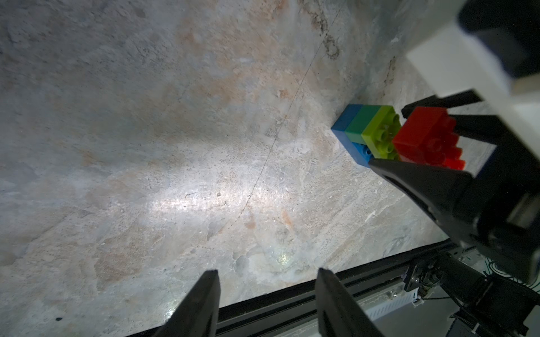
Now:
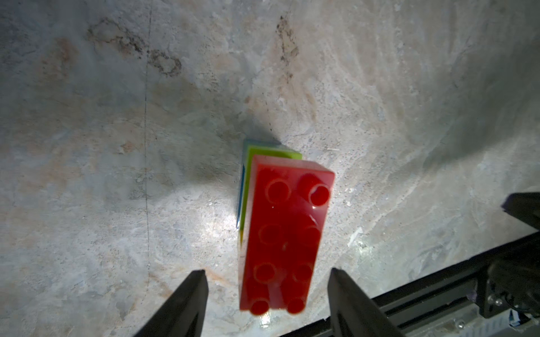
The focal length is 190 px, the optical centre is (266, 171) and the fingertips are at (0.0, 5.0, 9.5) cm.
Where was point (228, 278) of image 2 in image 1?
[294, 224]
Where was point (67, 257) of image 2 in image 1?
[195, 166]
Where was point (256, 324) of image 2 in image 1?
[294, 268]
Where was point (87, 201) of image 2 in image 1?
[236, 123]
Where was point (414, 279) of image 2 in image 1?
[384, 257]
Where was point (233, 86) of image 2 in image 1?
[356, 84]
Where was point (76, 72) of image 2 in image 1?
[280, 20]
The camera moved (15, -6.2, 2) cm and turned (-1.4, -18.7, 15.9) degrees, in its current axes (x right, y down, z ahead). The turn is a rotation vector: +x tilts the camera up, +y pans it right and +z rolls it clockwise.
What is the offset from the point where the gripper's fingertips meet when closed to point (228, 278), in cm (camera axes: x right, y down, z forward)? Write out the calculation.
In image 1: (294, 224)
Lens distortion: small
With the camera's turn undone = (294, 224) rotated by (1.4, 18.7, -15.9) degrees = (377, 205)
Parallax in x = 377 - 228 = 149 px
Pixels from centre = 377 - 266 = 111 px
Depth = (focal length * move right - pixels from centre * move ahead) / parallax = (190 * 15 - 111 * 2) / 149 = (2850 - 222) / 149 = 2628 / 149 = 17.6 cm
Right of the camera ~ -3.6 cm
Down from the camera ~ 9.2 cm
Offset = (right, down, depth) - fingertips = (-3.6, 9.2, 17.6) - (0.0, 5.0, 9.5) = (-3.6, 4.2, 8.1) cm
Between the fingers? no
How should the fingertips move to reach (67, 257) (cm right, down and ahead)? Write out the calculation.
In image 1: (195, 166)
Lens distortion: small
With the camera's turn undone = (195, 166) rotated by (1.4, 18.7, -15.9) degrees = (260, 172)
Parallax in x = 260 - 67 = 193 px
Pixels from centre = 260 - 266 = -6 px
Depth = (focal length * move right - pixels from centre * move ahead) / parallax = (190 * 15 - (-6) * 2) / 193 = (2850 - (-12)) / 193 = 2862 / 193 = 14.8 cm
Right of the camera ~ -15.6 cm
Down from the camera ~ 6.3 cm
Offset = (right, down, depth) - fingertips = (-15.6, 6.3, 14.8) - (0.0, 5.0, 9.5) = (-15.6, 1.3, 5.3) cm
Between the fingers? no
